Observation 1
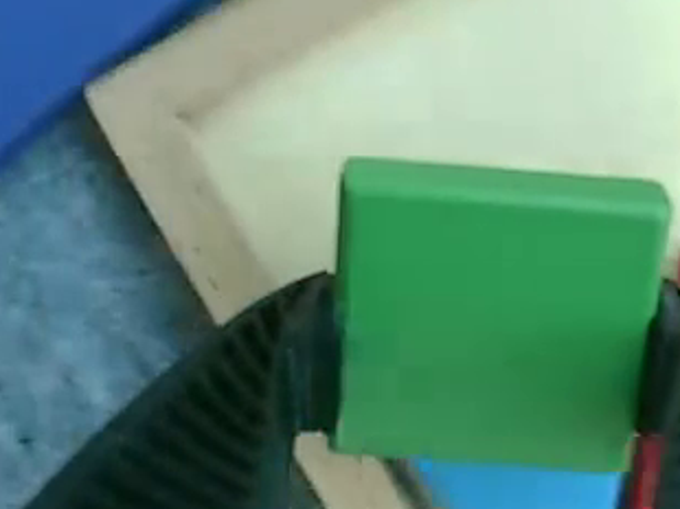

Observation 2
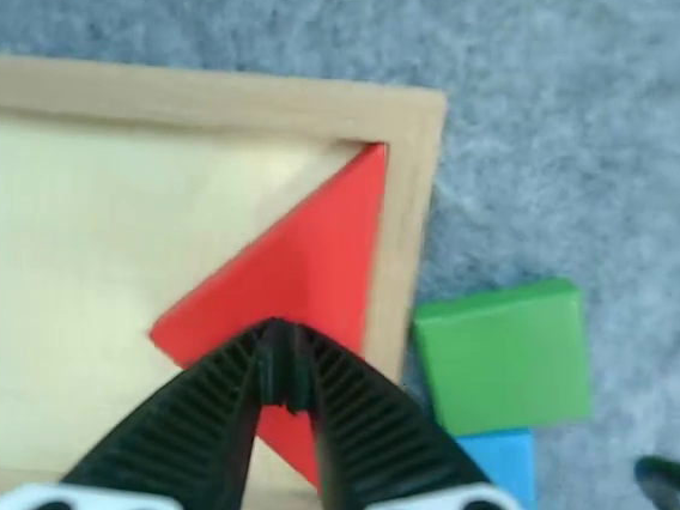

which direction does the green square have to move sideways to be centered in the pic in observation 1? left
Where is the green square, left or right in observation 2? right
